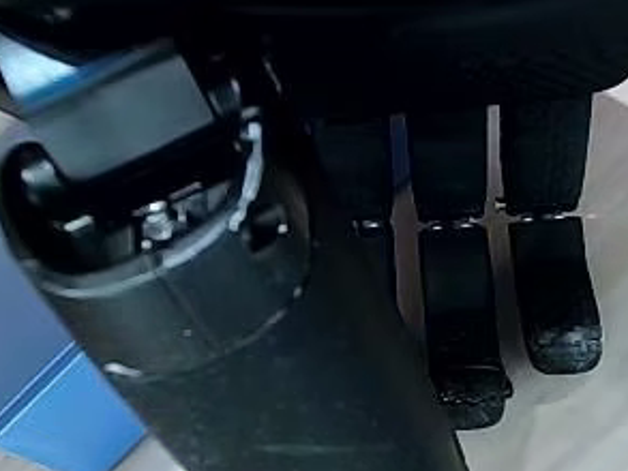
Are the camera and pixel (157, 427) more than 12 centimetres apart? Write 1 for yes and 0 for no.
0
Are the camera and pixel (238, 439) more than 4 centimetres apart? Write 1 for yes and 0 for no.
1
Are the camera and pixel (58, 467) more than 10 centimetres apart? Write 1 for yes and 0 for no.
1
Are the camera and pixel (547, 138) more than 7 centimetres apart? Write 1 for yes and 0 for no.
1
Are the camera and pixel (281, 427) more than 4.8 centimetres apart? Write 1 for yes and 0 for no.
1
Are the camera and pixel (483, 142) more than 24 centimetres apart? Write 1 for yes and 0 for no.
0
